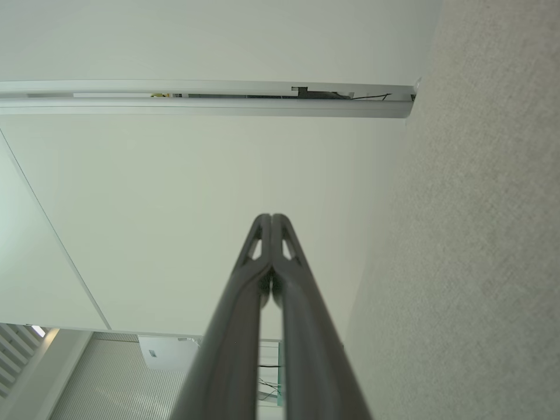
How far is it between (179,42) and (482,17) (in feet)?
1.831

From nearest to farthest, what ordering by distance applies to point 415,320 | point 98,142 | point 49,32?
point 415,320 < point 49,32 < point 98,142

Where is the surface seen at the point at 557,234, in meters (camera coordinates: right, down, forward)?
(0.142, 0.012, 0.144)

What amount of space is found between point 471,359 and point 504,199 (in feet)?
0.394

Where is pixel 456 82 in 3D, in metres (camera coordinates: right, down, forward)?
(0.150, -0.109, 0.242)

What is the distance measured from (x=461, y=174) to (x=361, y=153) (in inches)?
19.45

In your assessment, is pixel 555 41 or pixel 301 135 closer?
pixel 555 41

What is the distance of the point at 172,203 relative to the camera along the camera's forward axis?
822 millimetres

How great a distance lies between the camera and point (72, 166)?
0.770m

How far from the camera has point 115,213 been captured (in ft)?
2.806

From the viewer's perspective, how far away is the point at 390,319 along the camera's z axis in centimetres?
38.0

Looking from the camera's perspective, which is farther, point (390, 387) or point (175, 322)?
point (175, 322)

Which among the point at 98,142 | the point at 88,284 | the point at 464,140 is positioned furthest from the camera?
the point at 88,284

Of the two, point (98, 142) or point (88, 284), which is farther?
point (88, 284)

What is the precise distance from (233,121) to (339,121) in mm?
249

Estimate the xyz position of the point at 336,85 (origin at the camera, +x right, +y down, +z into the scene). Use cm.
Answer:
(12.0, -26.9, 61.5)

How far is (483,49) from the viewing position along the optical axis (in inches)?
8.06

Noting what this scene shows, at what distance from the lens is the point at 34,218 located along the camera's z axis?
0.892 m

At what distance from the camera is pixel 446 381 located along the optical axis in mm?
240

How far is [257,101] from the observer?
0.656 m

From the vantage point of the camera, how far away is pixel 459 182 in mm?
230

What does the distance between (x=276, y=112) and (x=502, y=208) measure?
0.550m

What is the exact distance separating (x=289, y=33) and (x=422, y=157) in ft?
1.367
